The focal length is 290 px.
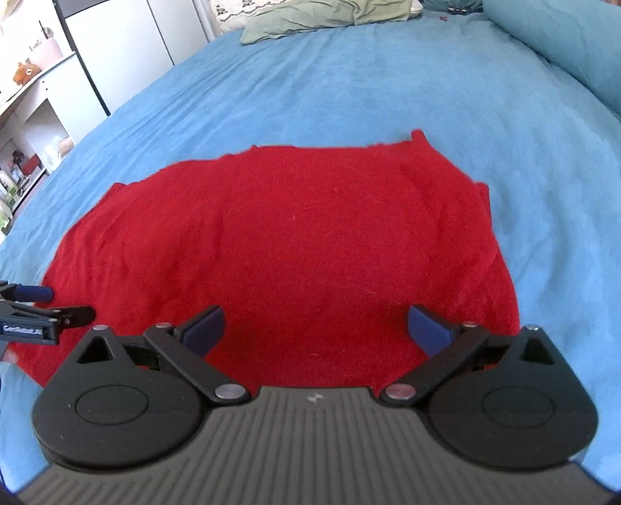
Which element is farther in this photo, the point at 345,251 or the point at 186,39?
the point at 186,39

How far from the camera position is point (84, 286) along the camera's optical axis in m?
0.223

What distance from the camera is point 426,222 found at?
0.541 feet

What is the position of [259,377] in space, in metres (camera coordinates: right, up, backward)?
(-0.028, -0.063, -0.134)

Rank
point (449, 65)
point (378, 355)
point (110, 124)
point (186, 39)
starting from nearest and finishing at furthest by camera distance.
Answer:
1. point (378, 355)
2. point (449, 65)
3. point (110, 124)
4. point (186, 39)

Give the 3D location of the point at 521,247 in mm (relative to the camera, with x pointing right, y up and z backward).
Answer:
(140, 3, -162)

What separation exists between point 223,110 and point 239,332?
453mm

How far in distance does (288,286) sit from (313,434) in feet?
0.363

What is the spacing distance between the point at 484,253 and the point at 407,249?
0.046 metres

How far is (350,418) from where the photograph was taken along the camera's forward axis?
5.1 centimetres

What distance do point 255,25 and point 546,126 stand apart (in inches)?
39.60

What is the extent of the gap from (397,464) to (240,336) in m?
0.121

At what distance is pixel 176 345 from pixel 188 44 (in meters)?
1.690

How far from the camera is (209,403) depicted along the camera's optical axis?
0.057 meters

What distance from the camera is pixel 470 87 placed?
0.356 meters

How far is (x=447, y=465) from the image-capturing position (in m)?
0.037

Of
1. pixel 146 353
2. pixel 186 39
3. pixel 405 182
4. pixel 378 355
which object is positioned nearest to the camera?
pixel 146 353

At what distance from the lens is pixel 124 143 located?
0.499 meters

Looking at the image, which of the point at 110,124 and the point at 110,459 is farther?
the point at 110,124

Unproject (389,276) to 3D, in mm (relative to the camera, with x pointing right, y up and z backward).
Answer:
(39, -13, -150)

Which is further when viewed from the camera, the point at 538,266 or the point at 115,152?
the point at 115,152

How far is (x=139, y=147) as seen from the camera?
17.86 inches

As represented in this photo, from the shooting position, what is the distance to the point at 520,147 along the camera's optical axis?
0.236 m
